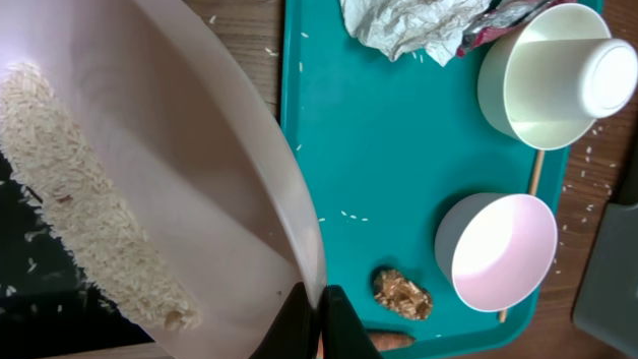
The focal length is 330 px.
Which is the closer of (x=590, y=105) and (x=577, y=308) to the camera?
(x=590, y=105)

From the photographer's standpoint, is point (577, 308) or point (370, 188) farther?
point (577, 308)

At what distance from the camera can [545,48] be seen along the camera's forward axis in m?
0.266

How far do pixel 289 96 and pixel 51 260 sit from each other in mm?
222

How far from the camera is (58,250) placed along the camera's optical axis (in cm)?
24.9

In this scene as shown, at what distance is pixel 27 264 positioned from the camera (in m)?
0.246

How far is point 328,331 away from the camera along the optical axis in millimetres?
67

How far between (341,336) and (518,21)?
30.2 centimetres

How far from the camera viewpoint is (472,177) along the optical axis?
1.095 feet

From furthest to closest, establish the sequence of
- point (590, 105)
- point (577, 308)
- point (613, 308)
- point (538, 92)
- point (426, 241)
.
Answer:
point (577, 308), point (613, 308), point (426, 241), point (538, 92), point (590, 105)

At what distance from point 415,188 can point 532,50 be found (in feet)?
0.495

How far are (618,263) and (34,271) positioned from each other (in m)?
0.584

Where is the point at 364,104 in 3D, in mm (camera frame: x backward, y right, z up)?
(-288, 39, 65)

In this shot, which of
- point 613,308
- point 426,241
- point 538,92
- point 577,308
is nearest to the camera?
point 538,92

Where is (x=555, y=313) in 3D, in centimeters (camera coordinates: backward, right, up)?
(-42.1, 30.5, -17.3)

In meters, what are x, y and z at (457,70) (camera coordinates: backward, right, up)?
(-0.303, 0.127, 0.100)

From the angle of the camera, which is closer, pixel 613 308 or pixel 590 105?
pixel 590 105

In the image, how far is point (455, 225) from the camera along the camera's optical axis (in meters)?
0.309

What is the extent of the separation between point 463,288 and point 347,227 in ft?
0.447

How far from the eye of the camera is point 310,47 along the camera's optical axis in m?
0.265

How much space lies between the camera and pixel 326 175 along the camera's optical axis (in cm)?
29.4

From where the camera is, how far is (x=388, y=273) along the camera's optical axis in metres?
0.317

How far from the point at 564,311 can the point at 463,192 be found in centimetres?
25.0
